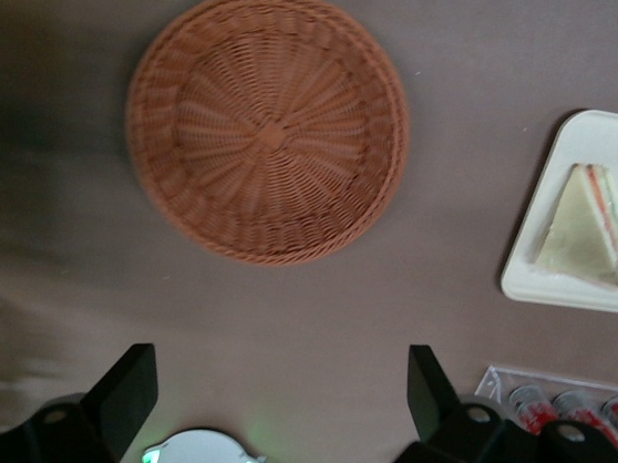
[INFO] shift to point the jaws at the basket at column 267, row 125 (centimeters; use signs: + is right and down): -4.2, -9.7
[INFO] fingertips to the basket at column 267, row 125 along approach axis (centimeters): 34.1
